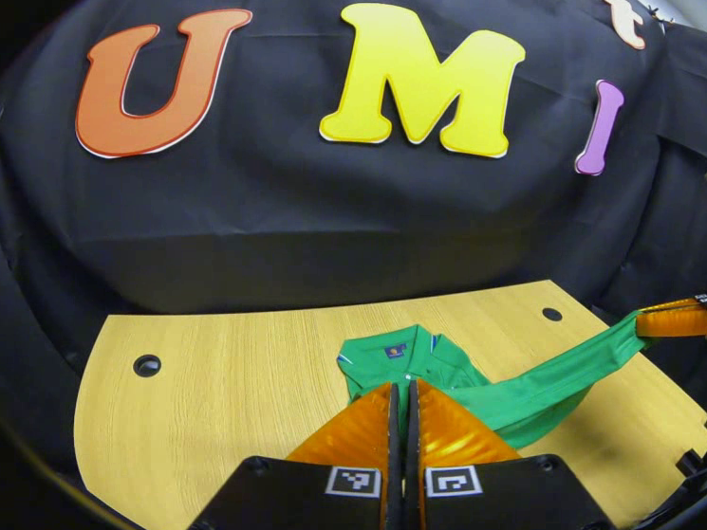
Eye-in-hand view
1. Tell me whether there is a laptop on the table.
No, there isn't.
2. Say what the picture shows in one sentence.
Orange-fingered grippers are handling a green collared garment on a wooden table in front of a black backdrop with colourful letters.
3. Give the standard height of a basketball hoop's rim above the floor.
10 feet (about 3.05 m)
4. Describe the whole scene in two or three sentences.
A green collared garment lies on a light wood-look table, with one part of it pulled out to the right by an orange gripper. Another gripper with orange fingers and black-and-white square markers is in the foreground. Behind the table hangs a black cloth decorated with colourful letters.
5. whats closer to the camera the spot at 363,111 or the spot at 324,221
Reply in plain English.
The spot at 363,111 and the spot at 324,221 differ in depth, and the closer of them is the spot at 363,111.
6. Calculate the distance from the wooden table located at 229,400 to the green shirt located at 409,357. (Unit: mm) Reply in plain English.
The distance separating the wooden table located at 229,400 and the green shirt located at 409,357 is roughly 299 millimetres.
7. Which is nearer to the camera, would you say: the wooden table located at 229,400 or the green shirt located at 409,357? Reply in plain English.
Depth-wise, of the wooden table located at 229,400 and the green shirt located at 409,357, the nearer is the wooden table.
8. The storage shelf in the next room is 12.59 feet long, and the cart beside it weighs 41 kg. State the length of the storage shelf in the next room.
The storage shelf is 12.59 feet long.
